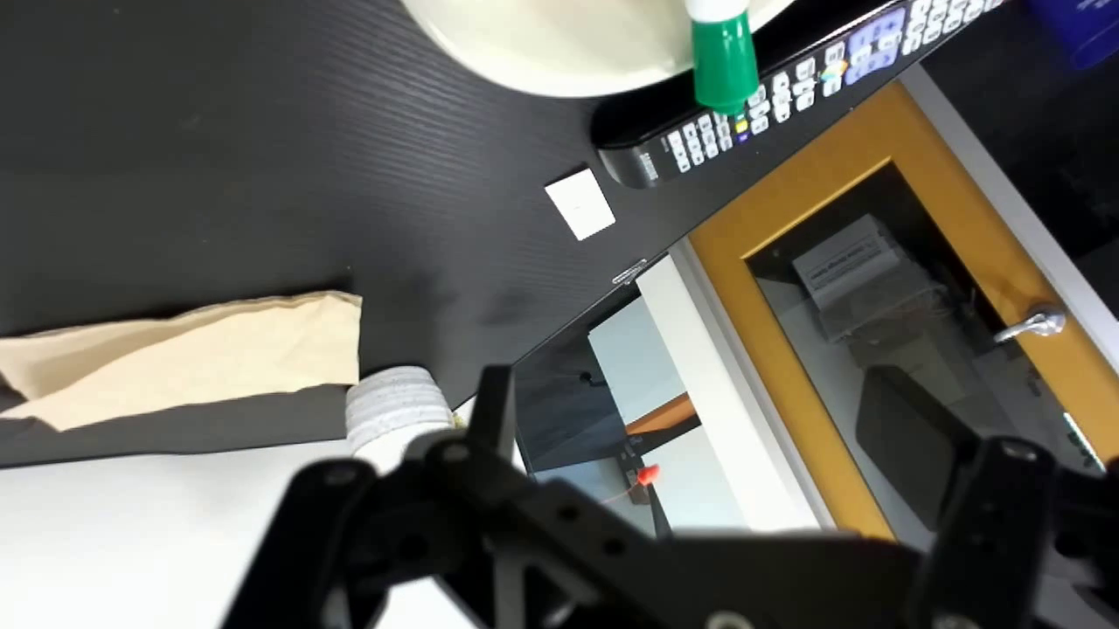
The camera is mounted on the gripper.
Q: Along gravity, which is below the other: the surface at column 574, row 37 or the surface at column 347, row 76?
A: surface at column 347, row 76
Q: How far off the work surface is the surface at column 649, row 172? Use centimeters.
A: 1.8
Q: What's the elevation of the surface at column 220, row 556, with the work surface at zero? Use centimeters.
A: 7.6
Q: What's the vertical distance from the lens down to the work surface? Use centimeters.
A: 17.7
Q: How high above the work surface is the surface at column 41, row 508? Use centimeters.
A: 2.7
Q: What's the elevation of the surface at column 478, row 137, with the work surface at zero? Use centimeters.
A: 0.0
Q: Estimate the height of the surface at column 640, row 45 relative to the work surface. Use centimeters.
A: 5.0
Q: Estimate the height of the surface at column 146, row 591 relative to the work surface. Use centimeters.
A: 8.7
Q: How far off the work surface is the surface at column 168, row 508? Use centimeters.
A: 3.8
